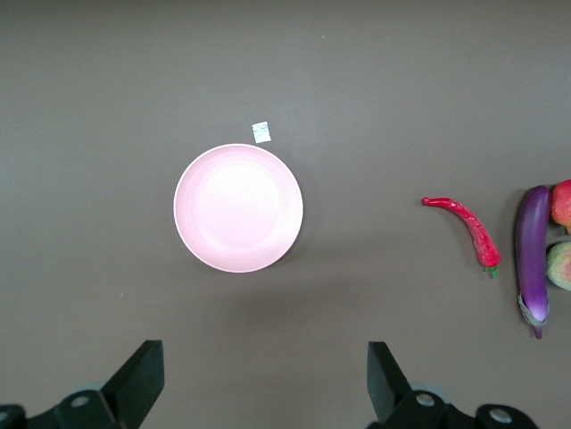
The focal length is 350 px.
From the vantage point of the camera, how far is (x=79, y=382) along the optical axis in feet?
1.905

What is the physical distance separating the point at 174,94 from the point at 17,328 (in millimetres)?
466

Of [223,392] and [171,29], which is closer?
[171,29]

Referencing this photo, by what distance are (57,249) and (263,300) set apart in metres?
0.346

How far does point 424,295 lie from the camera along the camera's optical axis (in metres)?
0.569

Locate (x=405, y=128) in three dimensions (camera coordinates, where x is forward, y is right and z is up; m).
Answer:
(0.543, 0.184, 0.142)

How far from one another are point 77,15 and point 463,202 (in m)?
0.669

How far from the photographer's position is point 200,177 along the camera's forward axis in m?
0.534

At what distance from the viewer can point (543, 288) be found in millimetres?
535

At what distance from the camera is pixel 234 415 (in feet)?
1.929

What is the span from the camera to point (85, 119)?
53.8 centimetres

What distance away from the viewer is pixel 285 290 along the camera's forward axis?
0.566 m

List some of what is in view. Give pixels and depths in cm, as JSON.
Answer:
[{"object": "small paper tag", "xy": [260, 131], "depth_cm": 54.1}]

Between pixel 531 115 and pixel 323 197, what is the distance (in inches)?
13.89

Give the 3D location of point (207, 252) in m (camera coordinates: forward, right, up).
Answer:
(0.541, -0.127, -0.053)

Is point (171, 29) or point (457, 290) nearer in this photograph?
point (171, 29)

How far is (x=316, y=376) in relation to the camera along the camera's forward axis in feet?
1.909
